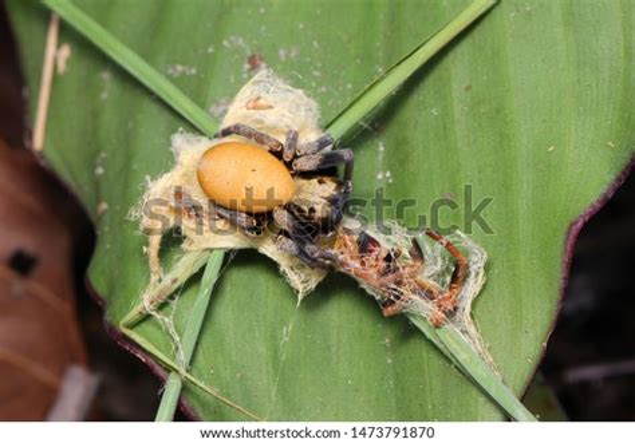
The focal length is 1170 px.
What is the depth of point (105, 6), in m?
0.195
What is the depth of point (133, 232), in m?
0.181
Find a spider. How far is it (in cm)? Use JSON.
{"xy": [295, 204], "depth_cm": 17.2}
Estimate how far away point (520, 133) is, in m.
0.172
